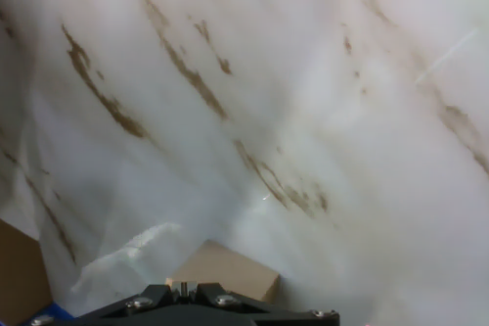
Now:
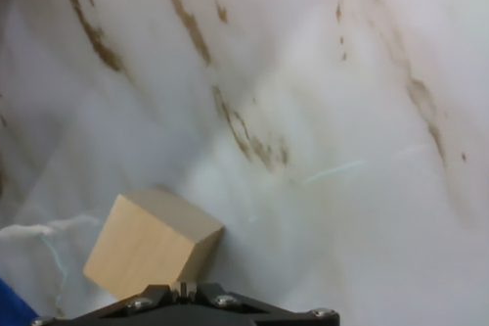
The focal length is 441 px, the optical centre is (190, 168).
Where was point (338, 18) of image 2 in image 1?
[349, 50]
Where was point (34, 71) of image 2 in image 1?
[70, 148]
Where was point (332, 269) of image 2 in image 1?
[397, 307]
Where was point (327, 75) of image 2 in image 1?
[348, 114]
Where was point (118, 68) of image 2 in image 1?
[141, 134]
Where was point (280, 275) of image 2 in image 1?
[345, 315]
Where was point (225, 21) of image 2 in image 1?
[229, 72]
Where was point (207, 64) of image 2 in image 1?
[222, 118]
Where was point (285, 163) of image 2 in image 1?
[324, 208]
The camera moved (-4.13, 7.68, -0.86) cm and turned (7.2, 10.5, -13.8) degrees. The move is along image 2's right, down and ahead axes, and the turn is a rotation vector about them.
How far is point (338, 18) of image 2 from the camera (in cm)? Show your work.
Match in image 1: (349, 50)
Lens distortion: small
With the camera's turn undone = (349, 50) rotated by (-7.2, -10.5, 13.8) degrees = (276, 141)
Shift in y = 141 − 18 = 123 px
Pixels from centre = 141 − 168 = -27 px
Depth = (focal length × move down − pixels from centre × move ahead) ÷ shift = (441 × 7.68 − (-27) × (-0.86)) ÷ 123 = (3386.88 − 23.22) ÷ 123 = 3363.66 ÷ 123 = 27.3 cm
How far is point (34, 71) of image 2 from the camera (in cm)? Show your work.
Match in image 1: (70, 148)
Lens distortion: small
With the camera's turn undone = (70, 148) rotated by (-7.2, -10.5, 13.8) degrees = (-19, 163)
Shift in y = 163 − 71 = 92 px
Pixels from centre = 163 − 168 = -5 px
Depth = (focal length × move down − pixels from centre × move ahead) ÷ shift = (441 × 7.68 − (-5) × (-0.86)) ÷ 92 = (3386.88 − 4.3) ÷ 92 = 3382.58 ÷ 92 = 36.8 cm
